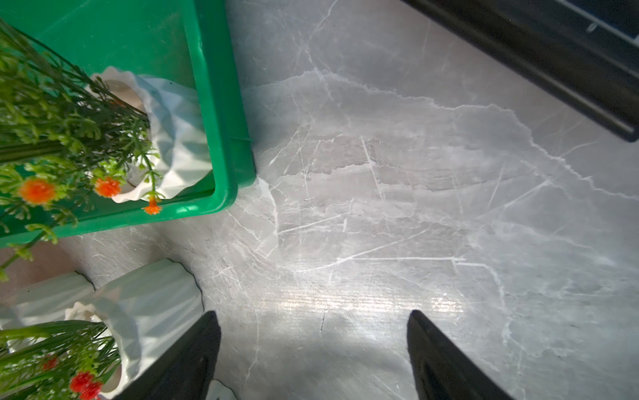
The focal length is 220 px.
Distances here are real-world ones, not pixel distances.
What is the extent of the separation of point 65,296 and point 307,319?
0.354 m

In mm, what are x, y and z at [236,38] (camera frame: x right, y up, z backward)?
(-70, 135, -206)

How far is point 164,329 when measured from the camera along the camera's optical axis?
0.210 meters

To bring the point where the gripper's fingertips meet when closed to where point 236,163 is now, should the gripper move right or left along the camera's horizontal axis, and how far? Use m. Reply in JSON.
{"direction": "left", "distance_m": 0.062}

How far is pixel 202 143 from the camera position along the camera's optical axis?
0.166m

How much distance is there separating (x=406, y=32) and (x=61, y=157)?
0.216 meters

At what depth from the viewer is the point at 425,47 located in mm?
163

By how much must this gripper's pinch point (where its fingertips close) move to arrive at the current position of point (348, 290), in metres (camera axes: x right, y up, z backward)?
(0.032, -0.030, -0.108)

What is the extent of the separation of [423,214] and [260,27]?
0.669ft

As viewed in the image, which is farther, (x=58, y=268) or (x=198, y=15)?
(x=58, y=268)

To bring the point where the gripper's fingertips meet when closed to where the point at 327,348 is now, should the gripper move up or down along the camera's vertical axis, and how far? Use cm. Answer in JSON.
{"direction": "down", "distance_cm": 8.8}

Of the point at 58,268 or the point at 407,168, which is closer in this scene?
the point at 407,168

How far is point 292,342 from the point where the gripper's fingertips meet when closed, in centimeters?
16.1

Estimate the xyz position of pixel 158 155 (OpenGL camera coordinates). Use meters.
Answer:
(-0.097, 0.023, -0.141)

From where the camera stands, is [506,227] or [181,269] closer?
[506,227]

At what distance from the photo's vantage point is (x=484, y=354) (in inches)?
6.94

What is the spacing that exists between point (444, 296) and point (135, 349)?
0.260m

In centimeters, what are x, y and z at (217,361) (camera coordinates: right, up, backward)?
(-11.1, -18.0, -26.1)

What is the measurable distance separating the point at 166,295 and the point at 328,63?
9.98 inches

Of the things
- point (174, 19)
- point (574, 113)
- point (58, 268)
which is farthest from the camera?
point (58, 268)

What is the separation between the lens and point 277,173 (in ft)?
0.689

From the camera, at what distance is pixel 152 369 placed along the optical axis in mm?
65

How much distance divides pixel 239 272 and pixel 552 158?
27.3 cm

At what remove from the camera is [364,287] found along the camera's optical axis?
0.651 feet

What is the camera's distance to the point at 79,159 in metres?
0.104

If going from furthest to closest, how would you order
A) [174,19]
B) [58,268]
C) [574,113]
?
1. [58,268]
2. [174,19]
3. [574,113]

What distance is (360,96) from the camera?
0.181 meters
